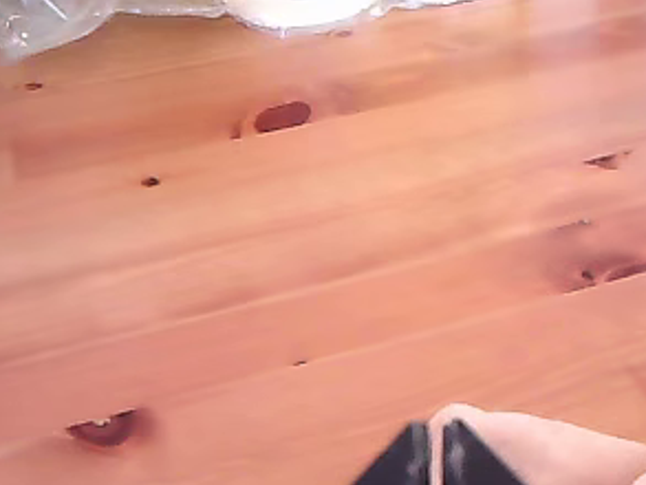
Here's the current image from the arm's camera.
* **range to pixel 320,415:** 41.6 cm
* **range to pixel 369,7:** 69.0 cm
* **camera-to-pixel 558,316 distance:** 44.9 cm
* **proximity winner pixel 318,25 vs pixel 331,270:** pixel 331,270
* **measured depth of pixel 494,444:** 34.5 cm
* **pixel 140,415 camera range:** 42.5 cm
